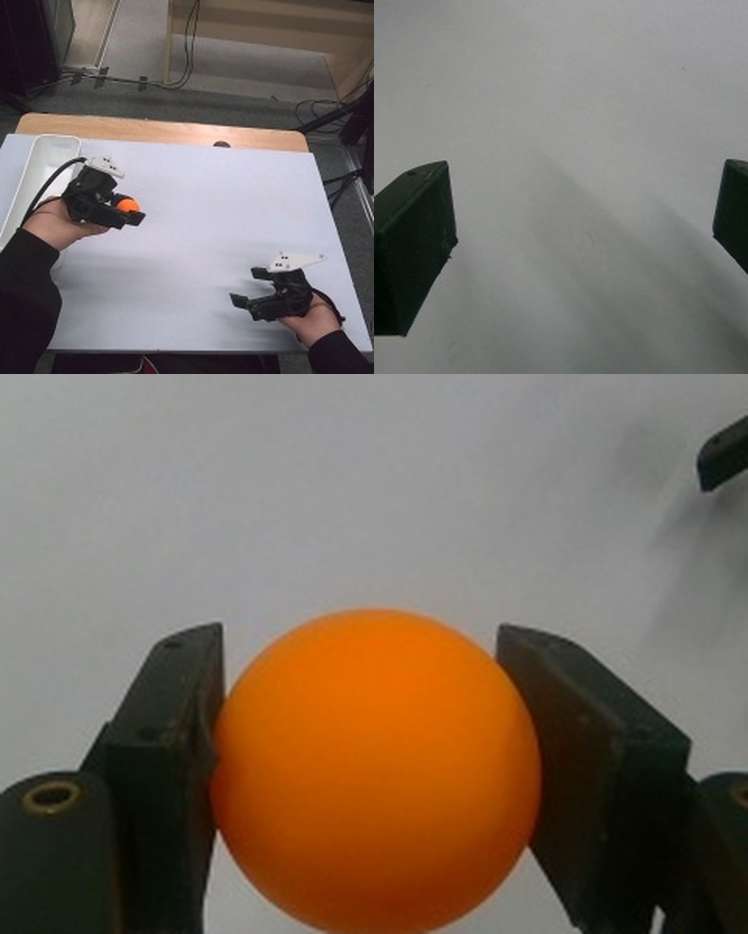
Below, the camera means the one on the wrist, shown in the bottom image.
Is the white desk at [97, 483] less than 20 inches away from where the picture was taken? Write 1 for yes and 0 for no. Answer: 1
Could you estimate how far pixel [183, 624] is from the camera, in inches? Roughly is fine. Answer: 10 inches.
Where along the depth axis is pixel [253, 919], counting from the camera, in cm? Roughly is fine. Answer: 21 centimeters.
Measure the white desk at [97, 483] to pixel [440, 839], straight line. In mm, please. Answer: 232 millimeters.
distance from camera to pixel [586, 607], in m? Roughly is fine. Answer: 0.30 meters.
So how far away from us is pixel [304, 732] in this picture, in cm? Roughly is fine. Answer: 8 centimeters.
